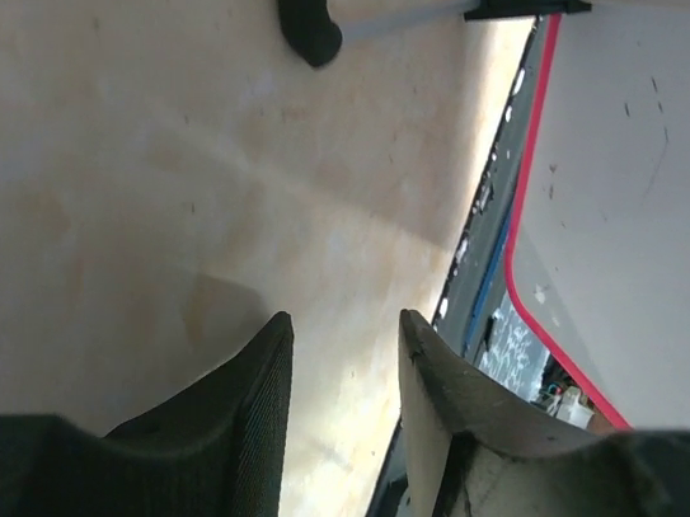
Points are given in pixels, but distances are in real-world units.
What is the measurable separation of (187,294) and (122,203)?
0.029 metres

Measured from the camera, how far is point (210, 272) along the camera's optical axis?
124 mm

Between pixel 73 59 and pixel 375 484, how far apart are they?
0.256 meters

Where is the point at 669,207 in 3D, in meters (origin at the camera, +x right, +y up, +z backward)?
(0.103, 0.016, -0.173)

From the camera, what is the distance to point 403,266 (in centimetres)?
22.6

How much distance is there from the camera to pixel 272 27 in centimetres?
11.8

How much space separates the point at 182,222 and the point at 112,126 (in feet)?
0.085

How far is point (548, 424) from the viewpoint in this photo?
7.3 centimetres

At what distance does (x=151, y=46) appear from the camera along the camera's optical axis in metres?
0.093

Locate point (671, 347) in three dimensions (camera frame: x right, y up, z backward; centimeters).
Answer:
(11.0, -3.0, -18.3)

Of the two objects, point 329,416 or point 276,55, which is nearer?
point 276,55

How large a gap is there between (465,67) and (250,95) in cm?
13.1

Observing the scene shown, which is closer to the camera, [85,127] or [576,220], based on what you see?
[85,127]

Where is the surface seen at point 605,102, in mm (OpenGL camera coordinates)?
(90, 54, -187)

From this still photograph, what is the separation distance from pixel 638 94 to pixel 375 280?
0.352 ft

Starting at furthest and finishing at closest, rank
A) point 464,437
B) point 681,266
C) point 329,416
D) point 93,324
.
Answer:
point 329,416 → point 681,266 → point 93,324 → point 464,437

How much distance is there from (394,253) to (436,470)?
13.7cm

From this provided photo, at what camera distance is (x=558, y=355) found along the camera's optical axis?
0.242m

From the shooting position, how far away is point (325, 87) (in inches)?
5.56

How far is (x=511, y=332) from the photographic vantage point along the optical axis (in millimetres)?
454

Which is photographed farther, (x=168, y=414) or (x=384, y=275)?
(x=384, y=275)

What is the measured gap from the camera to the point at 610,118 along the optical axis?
0.611 feet

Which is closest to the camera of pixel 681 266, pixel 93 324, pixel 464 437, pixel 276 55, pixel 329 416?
pixel 464 437
